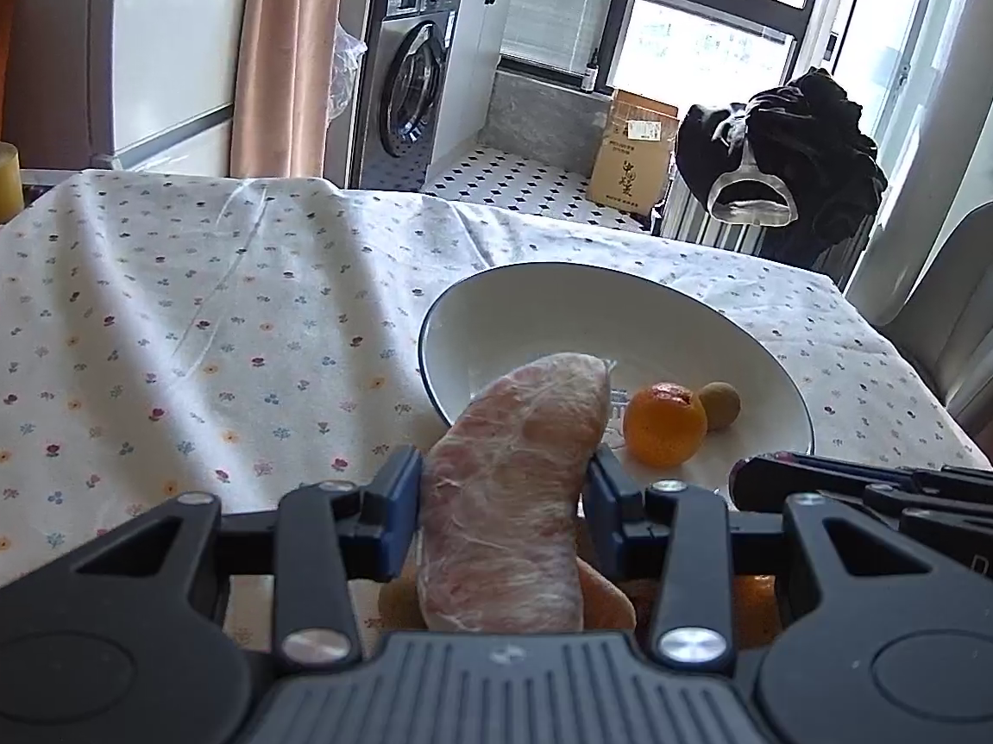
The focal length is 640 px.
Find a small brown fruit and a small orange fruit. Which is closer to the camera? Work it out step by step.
Small brown fruit: at (719, 398), depth ≈ 32.8 cm
Small orange fruit: at (663, 422), depth ≈ 29.4 cm
Comparison: 29.4 < 32.8
Closer: small orange fruit
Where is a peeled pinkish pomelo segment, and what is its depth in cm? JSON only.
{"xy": [504, 476], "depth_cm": 12.8}
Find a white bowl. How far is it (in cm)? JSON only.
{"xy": [499, 320], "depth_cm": 35.5}
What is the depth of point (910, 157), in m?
1.13
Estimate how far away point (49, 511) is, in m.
0.20
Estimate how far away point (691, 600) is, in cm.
6.8
